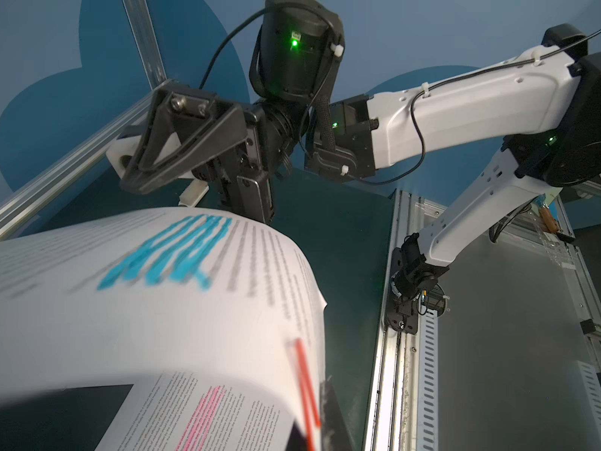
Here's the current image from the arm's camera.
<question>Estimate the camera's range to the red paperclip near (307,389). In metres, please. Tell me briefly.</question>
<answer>The distance from the camera to the red paperclip near (307,389) is 0.081m.</answer>
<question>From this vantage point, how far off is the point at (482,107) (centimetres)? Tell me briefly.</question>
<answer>The point at (482,107) is at a depth of 23.6cm.</answer>
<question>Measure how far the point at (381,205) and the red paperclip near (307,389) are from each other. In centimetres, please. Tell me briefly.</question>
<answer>The red paperclip near (307,389) lies at a distance from the point at (381,205) of about 67.3cm.</answer>
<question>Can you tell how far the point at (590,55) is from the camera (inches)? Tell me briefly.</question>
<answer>Looking through the camera, the point at (590,55) is about 8.4in away.</answer>
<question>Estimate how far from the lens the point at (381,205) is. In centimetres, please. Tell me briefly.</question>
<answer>The point at (381,205) sits 70.7cm from the camera.</answer>
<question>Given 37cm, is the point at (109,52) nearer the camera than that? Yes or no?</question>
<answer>No</answer>
